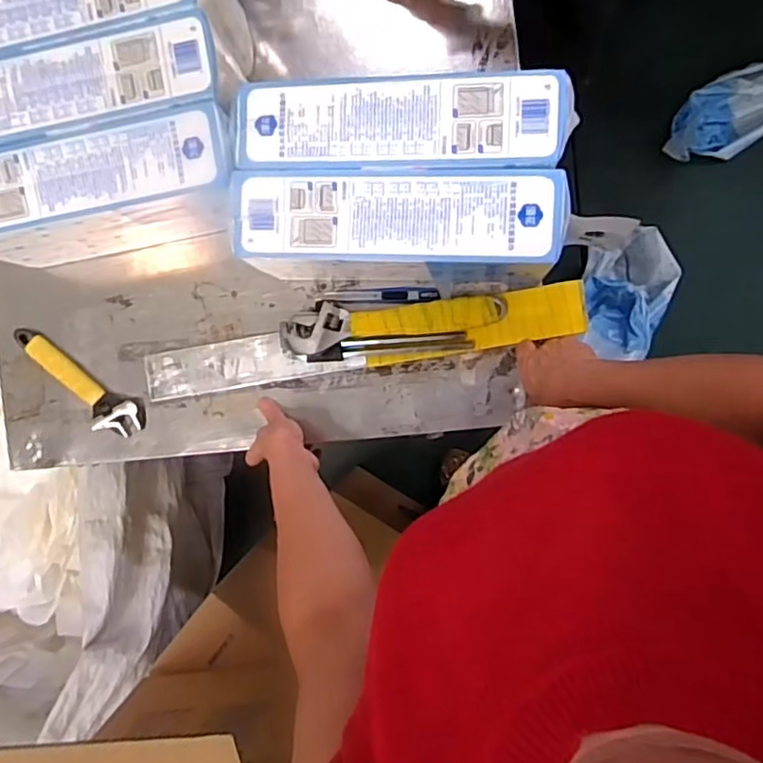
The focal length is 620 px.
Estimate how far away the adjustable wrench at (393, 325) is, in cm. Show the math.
Edge pixels: (280, 335), (504, 299)
Real size across the line of sight ≈ 26.9 cm
Size in the image = √((504 - 280)² + (335 - 299)²) = 227 px
Depth = focal length · real size / size in the image = 620 · 26.9 / 227 = 73.5 cm
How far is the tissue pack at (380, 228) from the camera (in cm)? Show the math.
Edge pixels: (233, 228), (566, 228)
Real size across the line of sight ≈ 35.8 cm
Size in the image = 566 - 233 = 333 px
Depth = focal length · real size / size in the image = 620 · 35.8 / 333 = 66.7 cm
